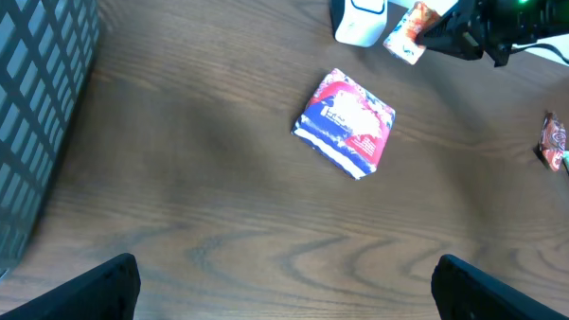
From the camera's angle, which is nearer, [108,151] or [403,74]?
[108,151]

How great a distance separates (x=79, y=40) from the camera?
32.4 cm

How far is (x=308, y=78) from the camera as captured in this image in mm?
525

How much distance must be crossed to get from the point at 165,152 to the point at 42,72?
16.2cm

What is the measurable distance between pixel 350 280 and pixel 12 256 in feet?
1.257

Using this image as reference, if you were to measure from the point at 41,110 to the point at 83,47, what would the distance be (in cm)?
10.8

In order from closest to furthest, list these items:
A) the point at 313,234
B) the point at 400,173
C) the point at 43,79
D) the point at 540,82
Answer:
the point at 43,79, the point at 313,234, the point at 400,173, the point at 540,82

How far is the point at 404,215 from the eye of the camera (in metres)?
0.500

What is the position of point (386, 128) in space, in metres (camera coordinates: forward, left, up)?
(0.497, -0.165, 0.051)

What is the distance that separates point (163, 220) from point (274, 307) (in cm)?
17.4

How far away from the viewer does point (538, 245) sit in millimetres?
591

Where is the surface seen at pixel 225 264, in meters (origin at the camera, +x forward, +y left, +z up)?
(0.378, 0.072, -0.129)

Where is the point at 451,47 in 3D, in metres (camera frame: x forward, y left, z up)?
(0.383, -0.209, 0.140)

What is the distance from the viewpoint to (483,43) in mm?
354

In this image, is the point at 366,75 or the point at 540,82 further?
the point at 540,82

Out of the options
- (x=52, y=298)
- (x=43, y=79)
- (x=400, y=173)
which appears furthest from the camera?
(x=400, y=173)

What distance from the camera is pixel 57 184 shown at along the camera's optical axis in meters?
0.343

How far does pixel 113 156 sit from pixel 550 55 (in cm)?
111.9

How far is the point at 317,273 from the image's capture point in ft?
1.361

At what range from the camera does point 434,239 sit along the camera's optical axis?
0.505 metres

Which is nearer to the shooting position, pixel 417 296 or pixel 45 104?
pixel 45 104

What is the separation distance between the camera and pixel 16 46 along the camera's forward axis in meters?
0.212

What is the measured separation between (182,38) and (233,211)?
10.78 inches
